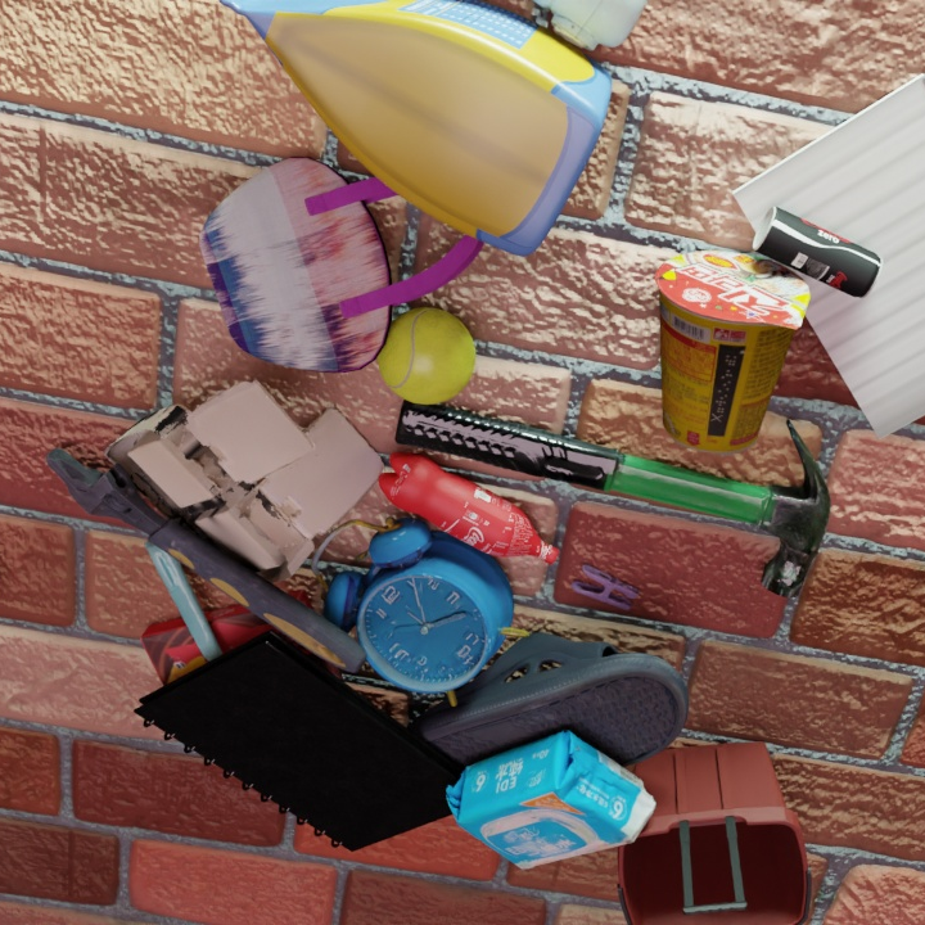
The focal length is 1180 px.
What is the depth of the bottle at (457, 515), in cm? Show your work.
Opposite edges: (390, 470), (557, 559)
Actual size ≈ 13.8 cm
Size in pixels = √((557 - 390)² + (559 - 470)²) = 189 px
Depth = focal length × actual size / size in pixels = 1180 × 13.8 / 189 = 86.2 cm
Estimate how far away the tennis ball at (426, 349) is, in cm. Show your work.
Opposite edges: (378, 356), (476, 356)
Actual size ≈ 6.6 cm
Size in pixels = 476 - 378 = 98 px
Depth = focal length × actual size / size in pixels = 1180 × 6.6 / 98 = 79.5 cm
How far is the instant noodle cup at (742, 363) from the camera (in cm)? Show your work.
Opposite edges: (731, 251), (731, 451)
Actual size ≈ 13.4 cm
Size in pixels = 451 - 251 = 200 px
Depth = focal length × actual size / size in pixels = 1180 × 13.4 / 200 = 79.1 cm
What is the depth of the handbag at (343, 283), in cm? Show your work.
Opposite edges: (243, 183), (440, 287)
Actual size ≈ 14.2 cm
Size in pixels = √((440 - 243)² + (287 - 183)²) = 223 px
Depth = focal length × actual size / size in pixels = 1180 × 14.2 / 223 = 75.1 cm
